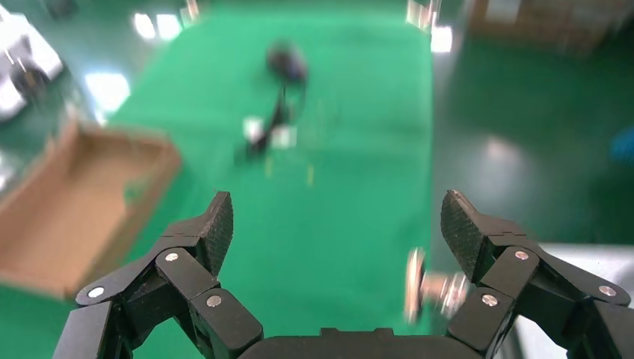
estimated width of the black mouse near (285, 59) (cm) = 7
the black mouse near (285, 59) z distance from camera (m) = 0.62
